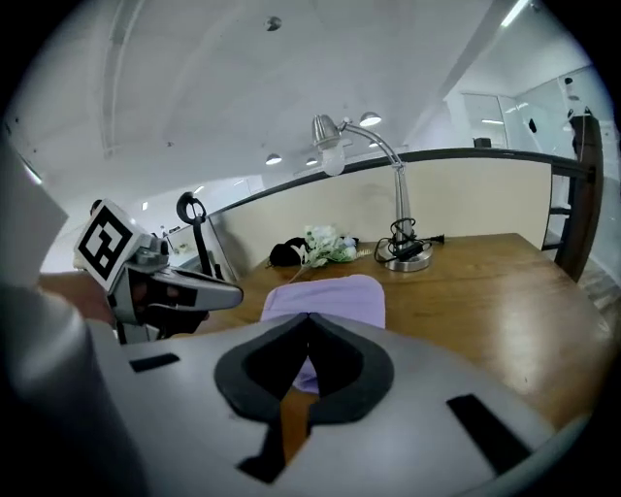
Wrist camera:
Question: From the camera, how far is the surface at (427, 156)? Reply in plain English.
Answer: Close to 13.2 in.

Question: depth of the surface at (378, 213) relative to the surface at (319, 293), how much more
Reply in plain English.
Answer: by 8.2 in

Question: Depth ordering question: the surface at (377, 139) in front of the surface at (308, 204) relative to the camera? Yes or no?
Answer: Yes

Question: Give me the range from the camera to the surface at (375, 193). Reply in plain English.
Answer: Roughly 17.5 in.

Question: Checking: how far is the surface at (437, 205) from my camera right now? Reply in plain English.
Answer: Close to 14.5 in.

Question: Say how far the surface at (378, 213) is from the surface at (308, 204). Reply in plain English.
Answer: roughly 10.6 in

